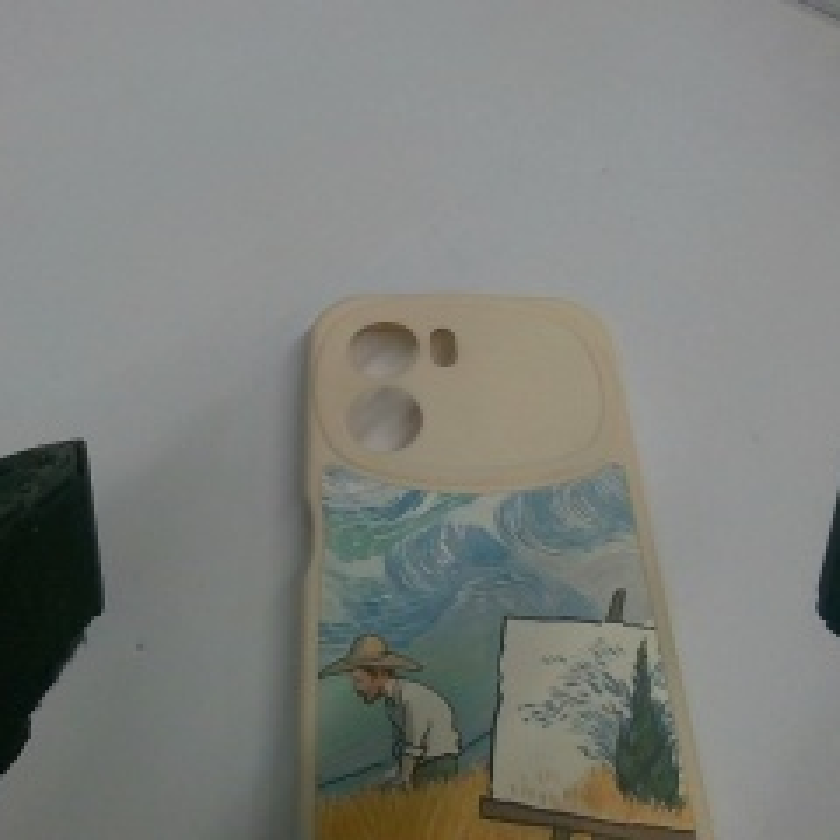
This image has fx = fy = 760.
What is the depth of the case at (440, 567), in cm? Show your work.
Real span ≈ 8.1 cm
Endpoints: (302, 567), (656, 567)
Apparent span = 656 − 302 = 354 px
Depth = focal length × real span ÷ apparent span = 760 × 8.1 ÷ 354 = 17.4 cm
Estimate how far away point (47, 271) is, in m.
0.221
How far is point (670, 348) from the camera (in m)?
0.219
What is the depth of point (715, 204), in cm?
25.0
